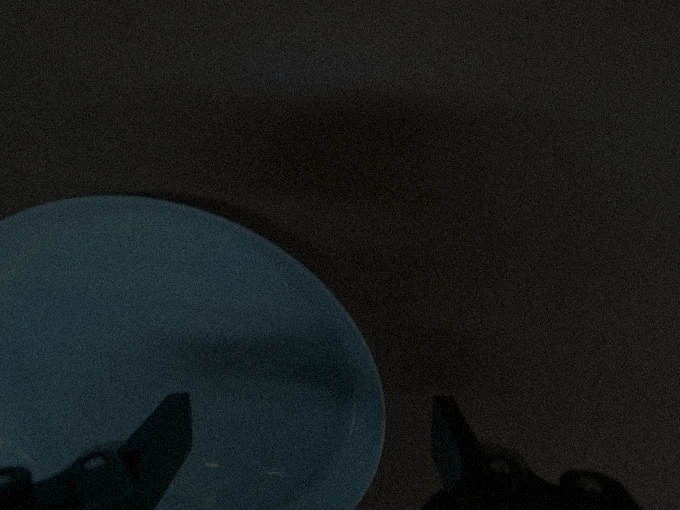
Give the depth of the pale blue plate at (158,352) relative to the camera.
174 millimetres
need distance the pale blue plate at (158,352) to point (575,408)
186 millimetres
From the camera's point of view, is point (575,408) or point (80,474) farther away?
Point (575,408)
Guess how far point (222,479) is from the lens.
197 millimetres
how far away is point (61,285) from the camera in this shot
164 millimetres
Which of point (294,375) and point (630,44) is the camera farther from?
Point (294,375)
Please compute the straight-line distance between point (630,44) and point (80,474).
205 millimetres
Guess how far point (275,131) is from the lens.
145 millimetres
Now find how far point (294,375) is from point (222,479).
71 millimetres
